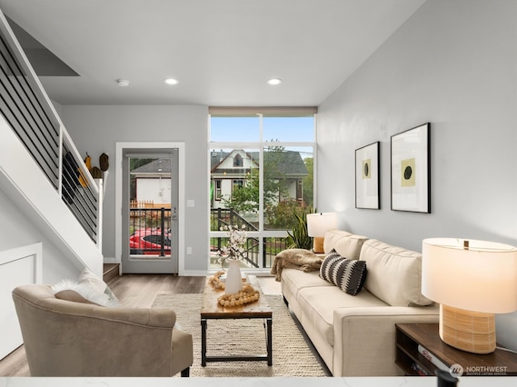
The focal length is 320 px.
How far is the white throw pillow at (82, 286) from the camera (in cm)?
159.2
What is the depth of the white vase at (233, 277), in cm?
251.4
